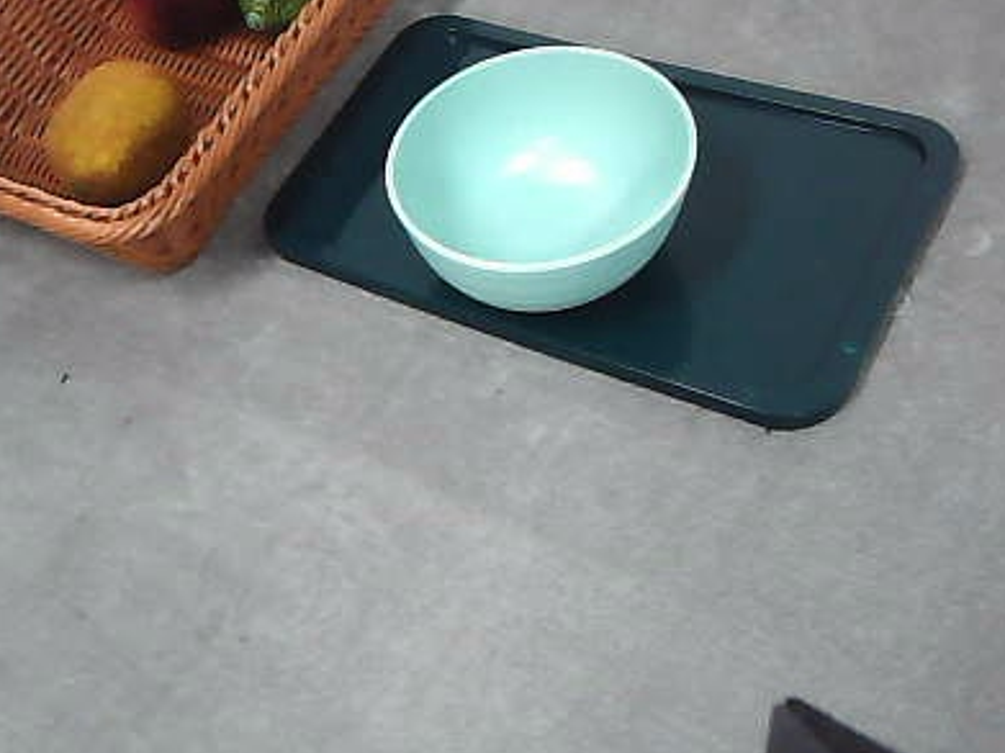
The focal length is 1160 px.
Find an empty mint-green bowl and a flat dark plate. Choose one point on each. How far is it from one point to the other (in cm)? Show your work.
Empty mint-green bowl: pixel (541, 168), depth ≈ 50.6 cm
Flat dark plate: pixel (810, 235), depth ≈ 47.2 cm
Offset across the image ≈ 10.9 cm
Depth offset = 50.6 - 47.2 = 3.4 cm
Total distance = √(offset across the image² + depth offset²) = √(10.9² + 3.4²) = 11.4 cm
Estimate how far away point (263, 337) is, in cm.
51.1
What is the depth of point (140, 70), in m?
0.54
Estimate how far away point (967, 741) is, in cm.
36.4
